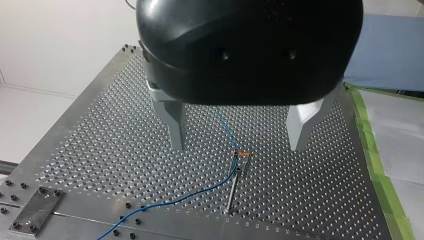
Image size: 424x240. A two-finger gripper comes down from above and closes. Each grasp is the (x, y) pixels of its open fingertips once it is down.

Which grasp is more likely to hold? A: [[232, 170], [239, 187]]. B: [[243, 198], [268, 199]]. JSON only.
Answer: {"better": "A", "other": "misses"}

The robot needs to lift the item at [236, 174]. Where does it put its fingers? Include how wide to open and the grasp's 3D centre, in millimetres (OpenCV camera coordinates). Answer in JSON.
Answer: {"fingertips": [[227, 179], [244, 179]], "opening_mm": 32, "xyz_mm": [39, 93, 569]}

